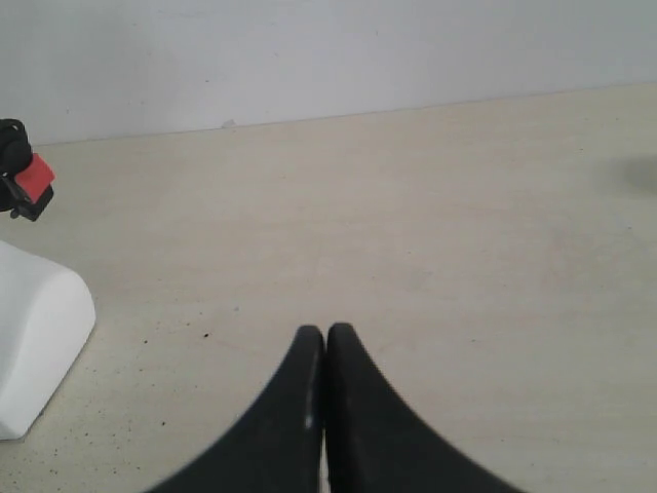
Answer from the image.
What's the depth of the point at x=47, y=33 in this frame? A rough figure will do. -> The point at x=47, y=33 lies at roughly 25 inches from the camera.
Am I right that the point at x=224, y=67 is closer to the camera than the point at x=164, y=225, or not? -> No
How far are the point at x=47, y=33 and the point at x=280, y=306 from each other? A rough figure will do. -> As the crow flies, the point at x=47, y=33 to the point at x=280, y=306 is 20 inches.
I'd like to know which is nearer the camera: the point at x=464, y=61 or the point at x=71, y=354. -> In the depth comparison of the point at x=464, y=61 and the point at x=71, y=354, the closer one is the point at x=71, y=354.
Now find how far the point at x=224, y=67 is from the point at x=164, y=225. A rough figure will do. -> The direct distance between the point at x=164, y=225 and the point at x=224, y=67 works out to 9 inches.
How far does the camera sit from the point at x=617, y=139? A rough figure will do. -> The scene depth at the point at x=617, y=139 is 21 inches.
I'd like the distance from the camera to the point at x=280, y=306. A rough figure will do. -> Measured from the camera, the point at x=280, y=306 is 15 inches away.
